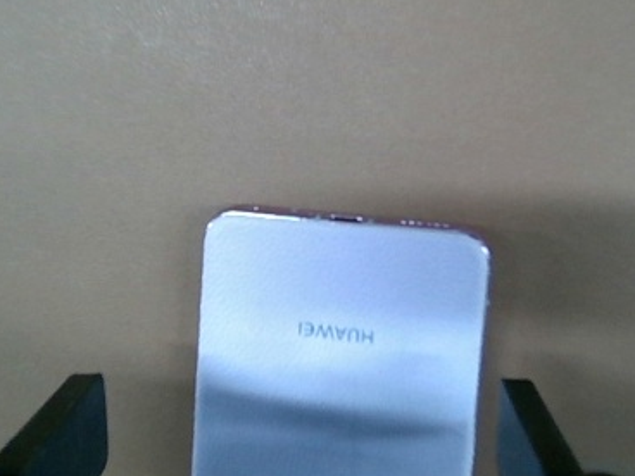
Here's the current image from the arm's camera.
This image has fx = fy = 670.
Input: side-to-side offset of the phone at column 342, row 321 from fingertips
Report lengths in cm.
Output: Right by 0.8 centimeters.
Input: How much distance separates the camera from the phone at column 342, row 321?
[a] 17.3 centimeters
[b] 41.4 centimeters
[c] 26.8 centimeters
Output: [a]
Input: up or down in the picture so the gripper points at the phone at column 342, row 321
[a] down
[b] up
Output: [b]
